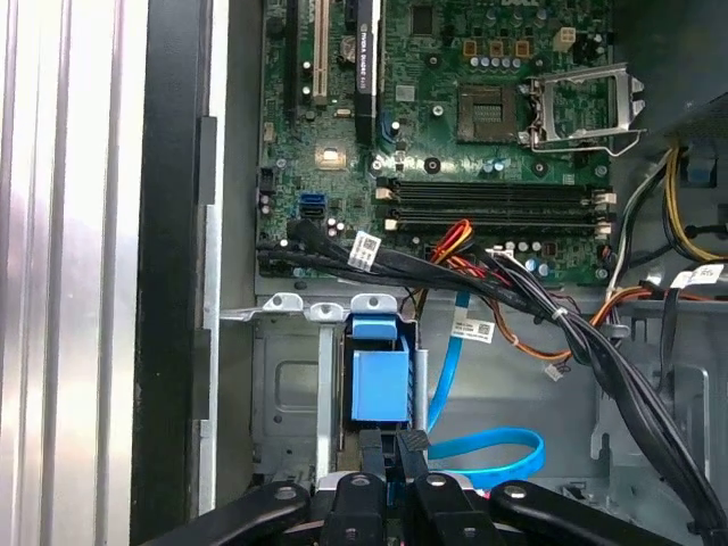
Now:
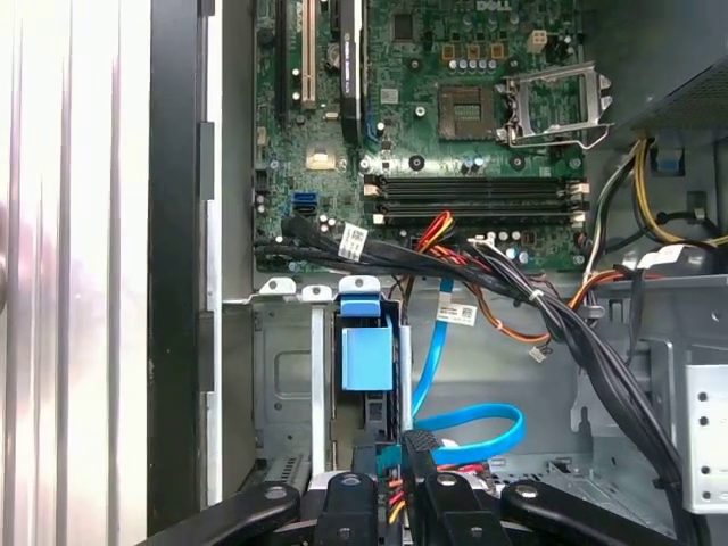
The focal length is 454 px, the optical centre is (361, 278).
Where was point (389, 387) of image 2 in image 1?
[404, 418]
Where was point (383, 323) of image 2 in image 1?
[399, 346]
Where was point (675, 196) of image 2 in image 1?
[705, 208]
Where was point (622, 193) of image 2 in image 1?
[650, 204]
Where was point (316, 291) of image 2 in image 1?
[326, 309]
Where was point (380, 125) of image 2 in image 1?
[395, 124]
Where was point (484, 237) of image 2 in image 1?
[502, 247]
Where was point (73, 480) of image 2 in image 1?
[59, 490]
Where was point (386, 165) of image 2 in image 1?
[399, 167]
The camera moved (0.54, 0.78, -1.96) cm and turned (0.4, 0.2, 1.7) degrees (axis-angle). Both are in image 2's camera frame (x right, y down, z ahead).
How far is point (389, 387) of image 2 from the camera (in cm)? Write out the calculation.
In image 1: (404, 418)
Lens distortion: small
Without the rotation = (404, 418) rotated by (-0.4, -0.2, -1.7) degrees = (407, 420)
Shift in y = 420 − 387 = 33 px
Pixels from centre = 420 − 278 = 142 px
Depth = (focal length × move down − pixels from centre × move ahead) / shift = (454 × 0.78 − 142 × (-1.96)) / 33 = (354.12 − (-278.32)) / 33 = 632.44 / 33 = 19.2 cm
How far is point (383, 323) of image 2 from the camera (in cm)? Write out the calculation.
In image 1: (399, 346)
Lens distortion: small
Without the rotation = (399, 346) rotated by (-0.4, -0.2, -1.7) degrees = (399, 348)
Shift in y = 348 − 323 = 25 px
Pixels from centre = 348 − 278 = 70 px
Depth = (focal length × move down − pixels from centre × move ahead) / shift = (454 × 0.78 − 70 × (-1.96)) / 25 = (354.12 − (-137.2)) / 25 = 491.32 / 25 = 19.7 cm
